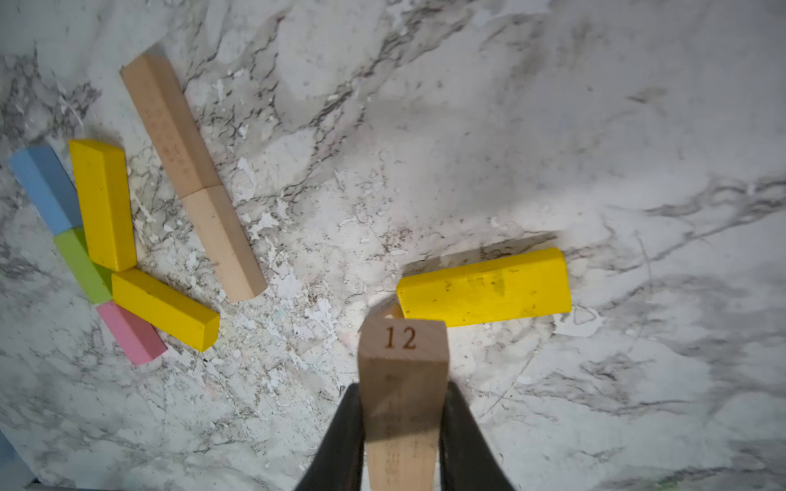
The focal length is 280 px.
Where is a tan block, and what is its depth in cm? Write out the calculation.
Location: (208, 205)
Edge pixels: (206, 252), (245, 235)
Size in the image = √((245 − 206)² + (252 − 235)²) = 43 px
Real size ≈ 2.8 cm
Depth = focal length × real size ÷ size in the image = 280 × 2.8 ÷ 43 = 18.2 cm
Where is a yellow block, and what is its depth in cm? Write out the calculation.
Location: (514, 287)
Edge pixels: (402, 308), (567, 278)
Size in the image = √((567 − 402)² + (308 − 278)²) = 168 px
Real size ≈ 8.9 cm
Depth = focal length × real size ÷ size in the image = 280 × 8.9 ÷ 168 = 14.8 cm
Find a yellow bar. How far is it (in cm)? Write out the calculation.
Location: (143, 295)
Edge pixels: (112, 279), (217, 336)
Size in the image = √((217 − 112)² + (336 − 279)²) = 119 px
Real size ≈ 9.3 cm
Depth = focal length × real size ÷ size in the image = 280 × 9.3 ÷ 119 = 21.9 cm
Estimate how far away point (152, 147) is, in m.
0.196
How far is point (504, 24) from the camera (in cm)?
12.5
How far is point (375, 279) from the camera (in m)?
0.182
